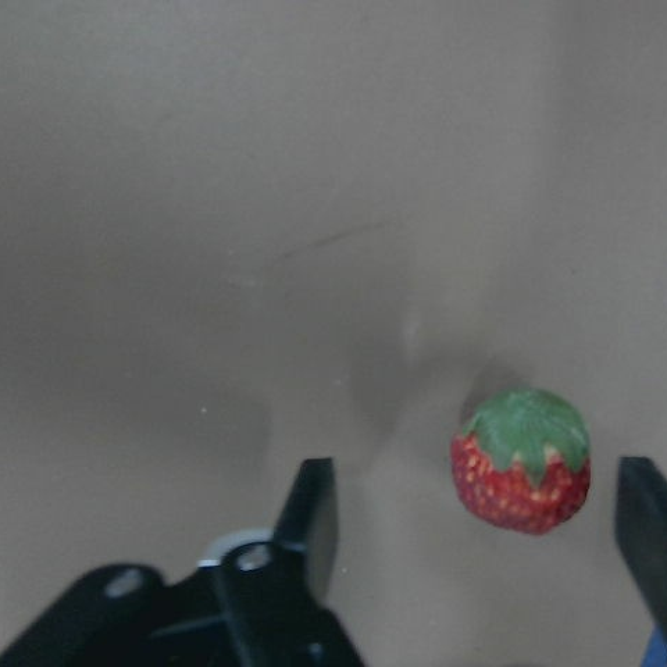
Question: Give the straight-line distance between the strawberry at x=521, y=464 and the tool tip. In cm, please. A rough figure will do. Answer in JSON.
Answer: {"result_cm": 3}

